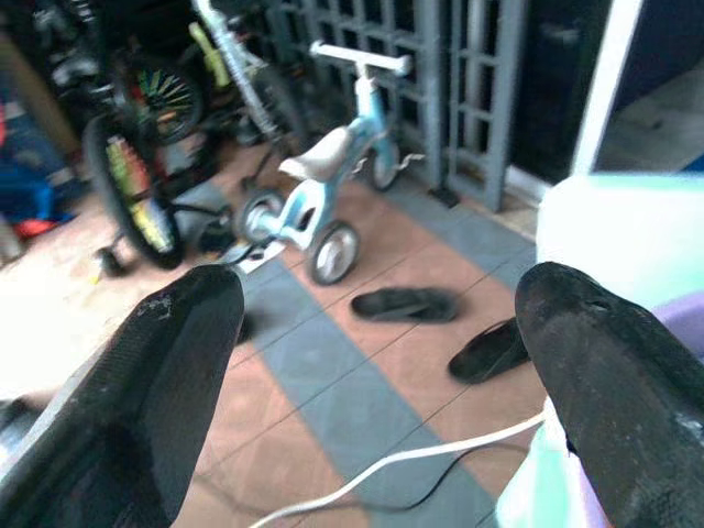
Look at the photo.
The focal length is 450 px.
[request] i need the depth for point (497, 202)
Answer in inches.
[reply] 46.9in
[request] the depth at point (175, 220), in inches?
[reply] 50.8in
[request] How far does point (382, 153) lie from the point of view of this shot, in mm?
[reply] 1273mm
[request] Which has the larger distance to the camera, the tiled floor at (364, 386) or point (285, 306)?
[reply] point (285, 306)
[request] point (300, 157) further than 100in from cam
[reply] nope
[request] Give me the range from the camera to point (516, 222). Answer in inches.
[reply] 47.0in
